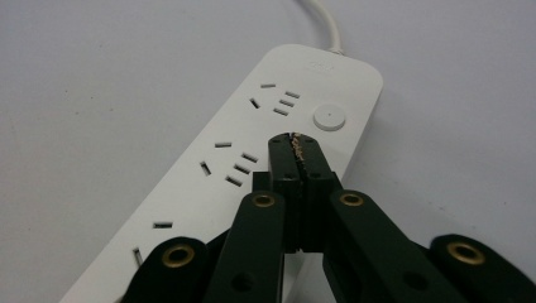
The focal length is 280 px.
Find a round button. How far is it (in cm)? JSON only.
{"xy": [330, 118], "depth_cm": 12.7}
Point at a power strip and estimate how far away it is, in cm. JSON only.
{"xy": [307, 94], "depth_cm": 13.9}
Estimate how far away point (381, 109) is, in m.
0.172
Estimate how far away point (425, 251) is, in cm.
6.1
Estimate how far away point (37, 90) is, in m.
0.201
